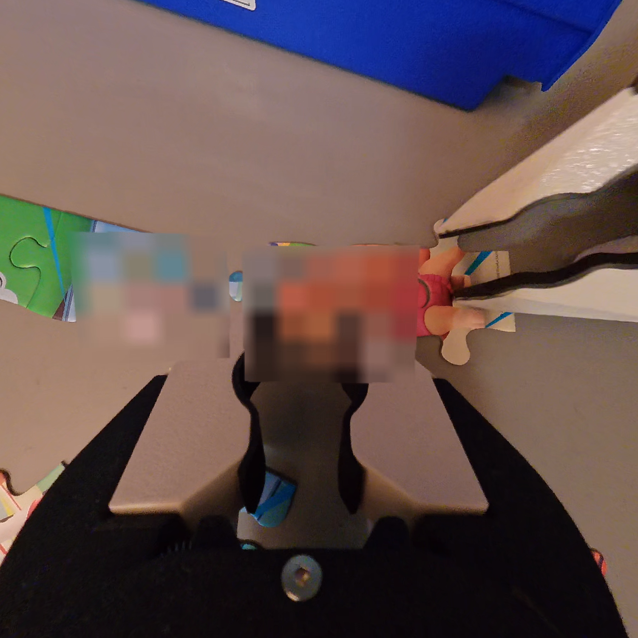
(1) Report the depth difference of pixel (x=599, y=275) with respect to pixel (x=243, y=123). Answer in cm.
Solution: -4.7 centimetres.
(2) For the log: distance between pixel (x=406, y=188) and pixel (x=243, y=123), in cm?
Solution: 8.3 centimetres.
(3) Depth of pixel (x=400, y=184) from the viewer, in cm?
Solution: 17.3 centimetres.
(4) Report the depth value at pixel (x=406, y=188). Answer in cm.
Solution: 17.3 centimetres.
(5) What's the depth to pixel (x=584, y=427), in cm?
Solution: 16.2 centimetres.
